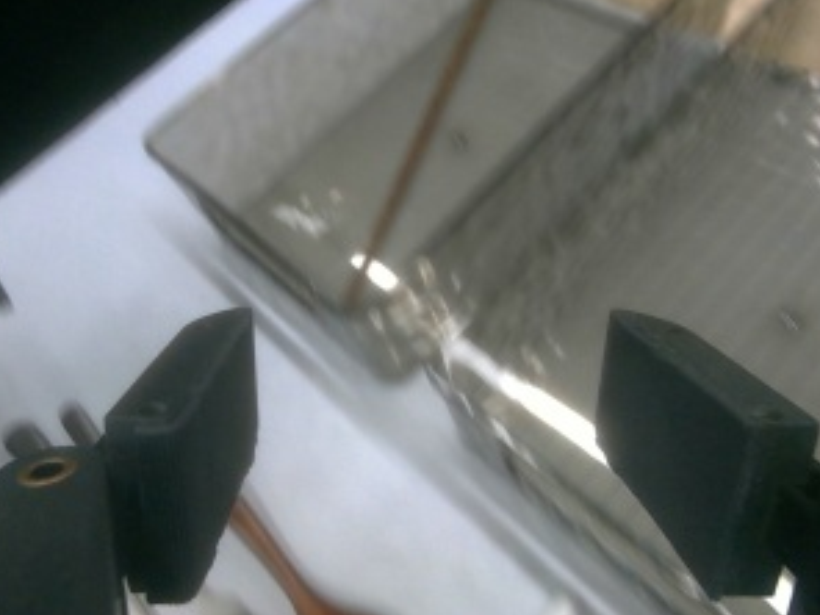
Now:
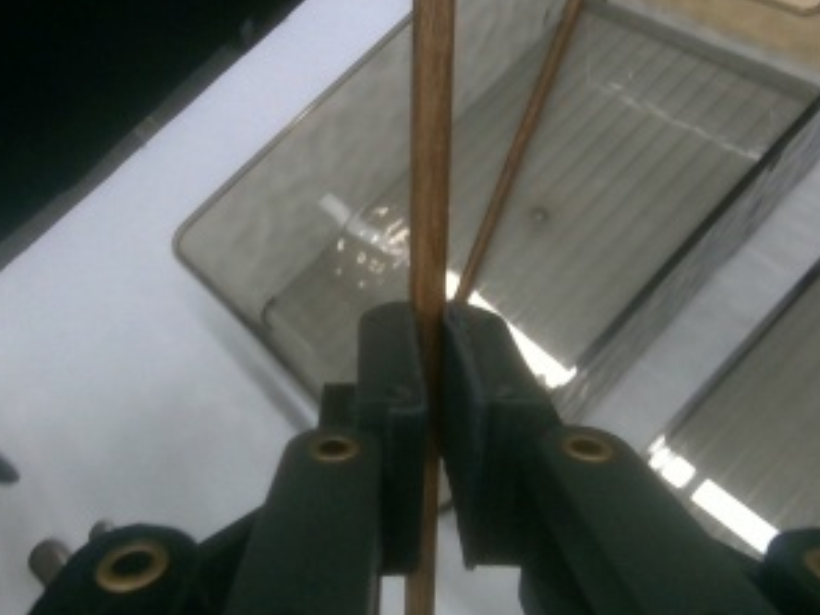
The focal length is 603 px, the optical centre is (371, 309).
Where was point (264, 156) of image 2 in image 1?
[226, 76]
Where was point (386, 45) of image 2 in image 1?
out of view
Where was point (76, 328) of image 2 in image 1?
[52, 250]
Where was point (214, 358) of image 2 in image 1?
[179, 267]
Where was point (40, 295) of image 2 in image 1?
[18, 225]
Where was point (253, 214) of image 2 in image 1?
[216, 129]
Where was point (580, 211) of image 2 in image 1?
[493, 137]
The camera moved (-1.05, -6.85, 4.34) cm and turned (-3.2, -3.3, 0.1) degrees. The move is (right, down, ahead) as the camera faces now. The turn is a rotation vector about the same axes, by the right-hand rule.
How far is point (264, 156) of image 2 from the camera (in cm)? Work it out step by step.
Match in image 1: (226, 76)
Lens distortion: small
Corrected for the turn = (226, 76) rotated by (3.2, 3.3, -0.1) degrees = (259, 40)
Disparity in y = 40 - 156 = -116 px
Pixels from centre = 40 - 309 = -269 px
Depth = (focal length * move down - pixels from centre * move ahead) / disparity = (603 * (-6.85) - (-269) * 4.34) / (-116) = (-4130.55 - (-1167.46)) / (-116) = -2963.09 / (-116) = 25.5 cm
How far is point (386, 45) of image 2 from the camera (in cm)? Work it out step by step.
Match in image 1: out of view, so can't triangulate
Estimated depth ~ 25.9 cm
